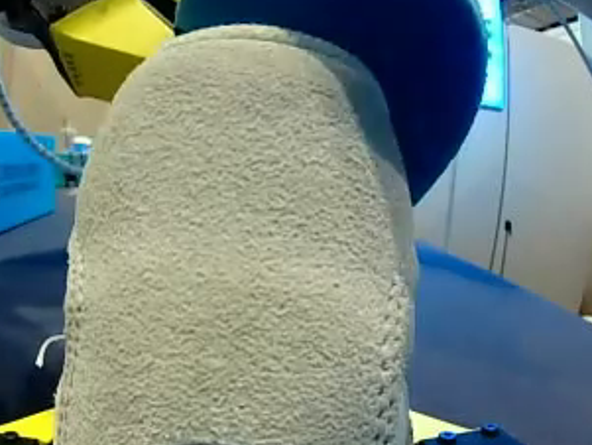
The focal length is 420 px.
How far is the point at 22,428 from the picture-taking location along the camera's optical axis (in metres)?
0.077

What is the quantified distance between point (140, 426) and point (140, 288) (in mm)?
22

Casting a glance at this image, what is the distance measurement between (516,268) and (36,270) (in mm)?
2609

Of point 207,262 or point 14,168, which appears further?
point 14,168

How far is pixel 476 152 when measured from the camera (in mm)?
2267

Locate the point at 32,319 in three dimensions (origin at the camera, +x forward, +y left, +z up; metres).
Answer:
(0.229, 0.172, -0.063)

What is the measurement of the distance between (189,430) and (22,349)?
19.5 centimetres

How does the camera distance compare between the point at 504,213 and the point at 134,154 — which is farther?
the point at 504,213

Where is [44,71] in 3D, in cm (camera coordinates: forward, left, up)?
(221.1, 158.4, 101.5)

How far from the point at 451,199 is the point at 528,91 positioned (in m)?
0.888

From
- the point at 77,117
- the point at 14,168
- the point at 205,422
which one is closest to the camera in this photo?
the point at 205,422

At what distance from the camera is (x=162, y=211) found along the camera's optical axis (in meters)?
0.064

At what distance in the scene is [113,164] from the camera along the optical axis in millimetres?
66

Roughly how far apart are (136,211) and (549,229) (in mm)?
2811

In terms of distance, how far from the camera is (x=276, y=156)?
66 mm

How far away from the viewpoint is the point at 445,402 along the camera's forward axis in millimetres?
192

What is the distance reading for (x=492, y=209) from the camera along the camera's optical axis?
90.79 inches

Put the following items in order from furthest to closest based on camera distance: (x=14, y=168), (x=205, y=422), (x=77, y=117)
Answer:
(x=77, y=117)
(x=14, y=168)
(x=205, y=422)

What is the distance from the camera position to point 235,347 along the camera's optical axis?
5.9 centimetres

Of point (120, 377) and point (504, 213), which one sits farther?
point (504, 213)

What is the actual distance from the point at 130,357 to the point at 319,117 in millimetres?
49

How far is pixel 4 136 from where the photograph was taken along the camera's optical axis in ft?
1.469

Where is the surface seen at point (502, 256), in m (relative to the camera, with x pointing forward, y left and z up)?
(2.334, -1.279, -0.190)
